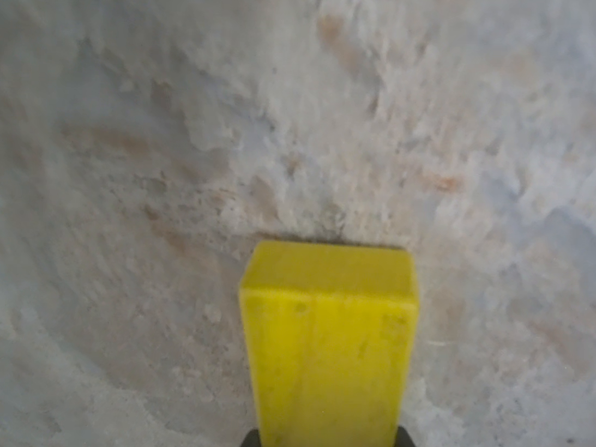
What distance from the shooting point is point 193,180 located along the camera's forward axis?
0.226ft

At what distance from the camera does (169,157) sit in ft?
0.224

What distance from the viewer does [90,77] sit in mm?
65

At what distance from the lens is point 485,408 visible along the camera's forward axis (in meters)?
0.079

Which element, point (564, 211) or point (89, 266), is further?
point (89, 266)

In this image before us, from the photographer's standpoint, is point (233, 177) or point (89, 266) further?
point (89, 266)

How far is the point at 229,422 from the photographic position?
0.109 metres

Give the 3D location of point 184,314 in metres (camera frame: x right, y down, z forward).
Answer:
(-0.026, 0.020, 0.089)

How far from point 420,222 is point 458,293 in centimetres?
1.6

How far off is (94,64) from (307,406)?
0.068m

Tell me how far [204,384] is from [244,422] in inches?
0.67

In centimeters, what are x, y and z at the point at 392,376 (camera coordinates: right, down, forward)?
(1.7, 2.6, 6.4)

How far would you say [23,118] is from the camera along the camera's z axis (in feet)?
0.241

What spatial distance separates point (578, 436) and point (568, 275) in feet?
0.140

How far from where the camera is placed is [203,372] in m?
0.099

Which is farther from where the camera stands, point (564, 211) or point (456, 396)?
point (456, 396)

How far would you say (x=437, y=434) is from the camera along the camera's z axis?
8.7 cm

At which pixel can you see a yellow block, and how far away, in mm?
(327,343), 63 mm
